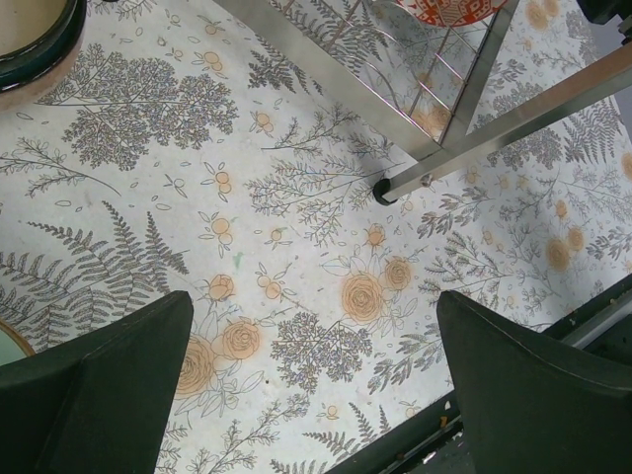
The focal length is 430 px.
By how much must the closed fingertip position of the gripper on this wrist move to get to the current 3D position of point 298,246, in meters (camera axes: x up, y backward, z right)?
(0.013, -0.183, -0.014)

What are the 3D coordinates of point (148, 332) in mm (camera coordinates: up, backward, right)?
(-25, -111, -44)

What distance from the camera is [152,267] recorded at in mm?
284

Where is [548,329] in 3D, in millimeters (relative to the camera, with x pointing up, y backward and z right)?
(-98, -440, 246)

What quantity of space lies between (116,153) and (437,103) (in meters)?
0.302

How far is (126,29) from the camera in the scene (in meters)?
0.305

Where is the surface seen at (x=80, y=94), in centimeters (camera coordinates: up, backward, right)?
(9.5, -28.4, -15.7)

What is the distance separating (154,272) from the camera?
0.932 ft

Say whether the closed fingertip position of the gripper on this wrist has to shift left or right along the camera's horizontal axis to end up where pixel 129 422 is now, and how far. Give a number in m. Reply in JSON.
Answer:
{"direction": "left", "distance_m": 0.044}

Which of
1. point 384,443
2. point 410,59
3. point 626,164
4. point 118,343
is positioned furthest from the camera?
point 626,164

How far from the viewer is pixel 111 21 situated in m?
0.301

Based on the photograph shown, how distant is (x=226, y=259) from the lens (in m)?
0.307

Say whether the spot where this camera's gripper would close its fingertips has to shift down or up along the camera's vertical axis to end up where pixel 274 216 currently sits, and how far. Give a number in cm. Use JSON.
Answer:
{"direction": "up", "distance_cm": 3.6}

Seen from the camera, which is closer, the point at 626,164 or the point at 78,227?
the point at 78,227

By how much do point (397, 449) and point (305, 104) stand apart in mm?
298

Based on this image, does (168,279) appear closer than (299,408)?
Yes

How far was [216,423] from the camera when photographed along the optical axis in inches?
11.16

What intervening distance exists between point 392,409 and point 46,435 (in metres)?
0.311

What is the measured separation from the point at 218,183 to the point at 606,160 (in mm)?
505

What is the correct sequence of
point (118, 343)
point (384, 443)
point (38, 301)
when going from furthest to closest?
point (384, 443), point (38, 301), point (118, 343)

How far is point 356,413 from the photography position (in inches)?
12.93

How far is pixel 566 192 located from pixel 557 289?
0.120 metres

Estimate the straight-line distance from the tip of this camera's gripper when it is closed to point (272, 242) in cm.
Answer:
17.8

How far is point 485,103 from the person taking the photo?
0.457 meters

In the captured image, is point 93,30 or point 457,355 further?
point 93,30

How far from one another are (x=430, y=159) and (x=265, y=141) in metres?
0.130

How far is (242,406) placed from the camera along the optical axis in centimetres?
29.3
